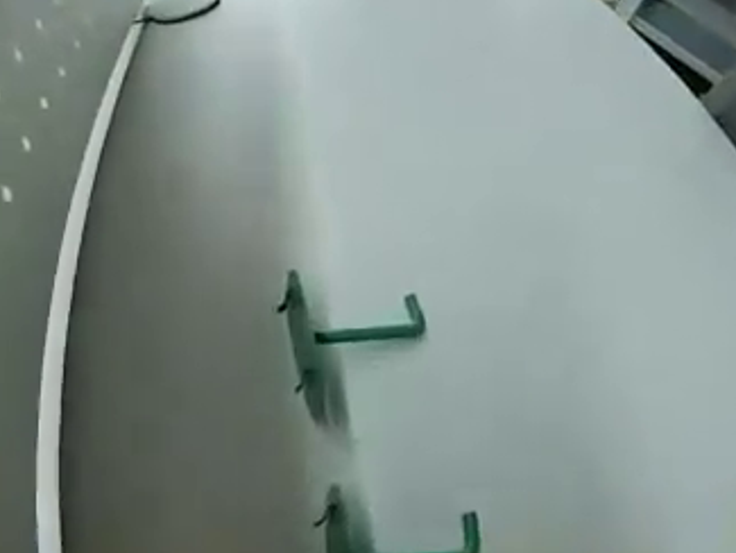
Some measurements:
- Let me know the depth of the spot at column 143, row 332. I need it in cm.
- 15.2 cm from the camera.
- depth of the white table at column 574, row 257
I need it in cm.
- Estimated at 17.2 cm.
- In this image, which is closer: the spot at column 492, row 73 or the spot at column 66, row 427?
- The closer one is the spot at column 66, row 427.
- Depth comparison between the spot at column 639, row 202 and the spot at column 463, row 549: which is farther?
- Probably the spot at column 639, row 202.
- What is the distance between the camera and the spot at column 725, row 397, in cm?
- Around 14.1 cm.
